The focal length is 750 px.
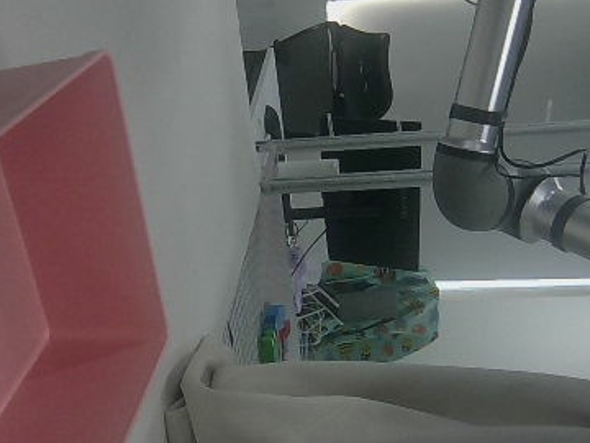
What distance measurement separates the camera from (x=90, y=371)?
1.880 feet

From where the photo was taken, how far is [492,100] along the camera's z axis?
114.1 cm

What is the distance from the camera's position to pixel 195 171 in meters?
1.146

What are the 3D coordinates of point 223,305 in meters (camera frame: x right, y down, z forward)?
(-0.122, 0.144, 1.280)

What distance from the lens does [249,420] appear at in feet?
2.907

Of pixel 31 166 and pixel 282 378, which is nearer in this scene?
pixel 31 166

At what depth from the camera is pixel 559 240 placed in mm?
1191

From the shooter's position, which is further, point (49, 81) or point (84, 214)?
point (84, 214)

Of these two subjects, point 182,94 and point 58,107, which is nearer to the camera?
point 58,107

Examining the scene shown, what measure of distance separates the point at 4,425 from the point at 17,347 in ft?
0.216

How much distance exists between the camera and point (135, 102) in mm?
874

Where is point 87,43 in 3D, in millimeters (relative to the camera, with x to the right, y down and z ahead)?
(-202, -173, 744)

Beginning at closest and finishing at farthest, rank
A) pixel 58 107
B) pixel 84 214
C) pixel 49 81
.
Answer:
pixel 49 81 < pixel 58 107 < pixel 84 214

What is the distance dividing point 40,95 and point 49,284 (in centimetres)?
22.4

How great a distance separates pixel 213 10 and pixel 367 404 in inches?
29.33

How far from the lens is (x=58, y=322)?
2.012ft

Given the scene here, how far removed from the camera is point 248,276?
1.518m

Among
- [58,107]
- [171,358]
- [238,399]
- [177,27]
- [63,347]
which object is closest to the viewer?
[58,107]

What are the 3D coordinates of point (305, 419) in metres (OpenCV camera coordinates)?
(0.013, 0.237, 0.894)

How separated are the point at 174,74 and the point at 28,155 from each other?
52.3cm

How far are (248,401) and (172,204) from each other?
28.4cm

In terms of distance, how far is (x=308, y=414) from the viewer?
0.898m

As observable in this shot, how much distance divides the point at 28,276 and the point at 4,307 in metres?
0.045
